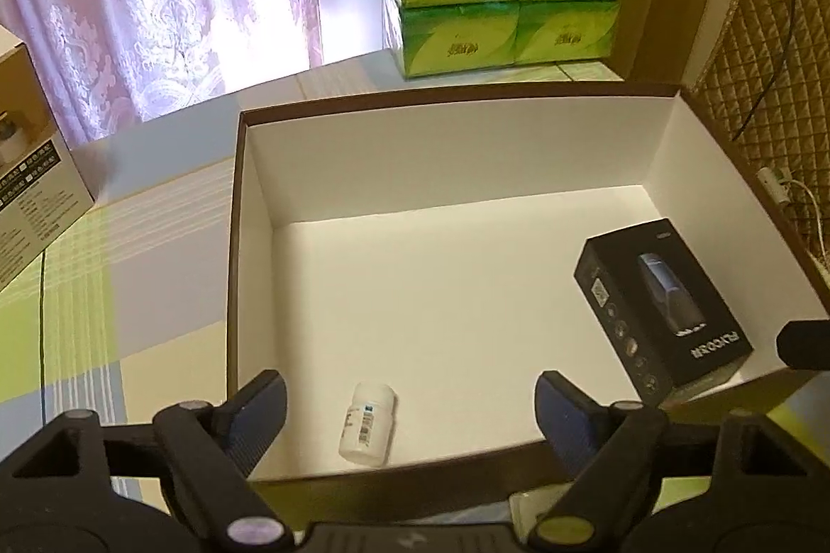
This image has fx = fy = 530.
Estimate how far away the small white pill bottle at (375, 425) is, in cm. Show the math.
Physical size ≈ 3.1 cm
Opposite edges: (343, 420), (393, 429)
Size in the image = sqrt((393 - 343)^2 + (429 - 420)^2) = 51 px
Depth = focal length * physical size / size in the image = 530 * 3.1 / 51 = 32.2 cm
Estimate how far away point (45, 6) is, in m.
0.947
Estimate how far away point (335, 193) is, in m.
0.410
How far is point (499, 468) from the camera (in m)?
0.216
